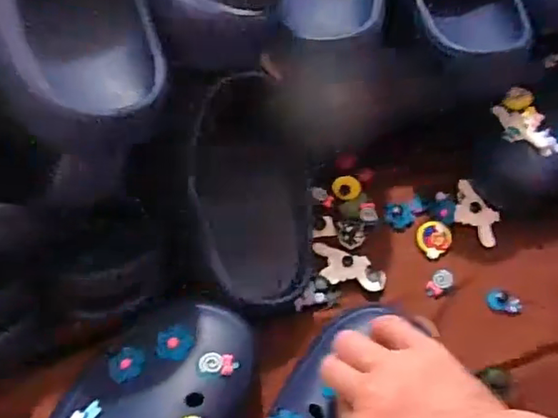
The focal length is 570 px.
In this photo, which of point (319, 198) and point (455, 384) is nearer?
point (455, 384)

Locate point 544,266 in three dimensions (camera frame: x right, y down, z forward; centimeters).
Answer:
(22.2, 4.8, 47.5)

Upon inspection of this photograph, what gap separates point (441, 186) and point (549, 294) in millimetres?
128

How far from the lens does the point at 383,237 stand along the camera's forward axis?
495mm

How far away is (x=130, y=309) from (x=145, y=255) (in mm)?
40

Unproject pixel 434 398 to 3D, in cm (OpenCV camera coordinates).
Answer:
(7.7, 9.3, 27.9)

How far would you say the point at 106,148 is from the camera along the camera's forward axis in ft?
1.28

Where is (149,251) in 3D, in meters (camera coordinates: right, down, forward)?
(-0.093, 0.031, 0.408)

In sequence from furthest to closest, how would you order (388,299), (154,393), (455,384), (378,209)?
1. (378,209)
2. (388,299)
3. (154,393)
4. (455,384)

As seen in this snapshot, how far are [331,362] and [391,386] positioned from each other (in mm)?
44

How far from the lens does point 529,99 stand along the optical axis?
19.59 inches

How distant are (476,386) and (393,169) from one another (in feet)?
0.88

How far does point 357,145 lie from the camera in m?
0.53

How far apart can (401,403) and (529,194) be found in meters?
0.28

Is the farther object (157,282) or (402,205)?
(402,205)

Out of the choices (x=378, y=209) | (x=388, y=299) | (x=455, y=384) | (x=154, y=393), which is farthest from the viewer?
(x=378, y=209)

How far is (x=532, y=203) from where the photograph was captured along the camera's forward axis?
49.0 cm

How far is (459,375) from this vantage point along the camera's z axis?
0.29 m

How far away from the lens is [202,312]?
1.331ft

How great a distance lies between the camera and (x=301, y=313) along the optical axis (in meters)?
0.45

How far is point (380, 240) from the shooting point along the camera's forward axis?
1.619 ft

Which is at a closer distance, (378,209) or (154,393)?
(154,393)

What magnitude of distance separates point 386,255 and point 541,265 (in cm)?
12.8
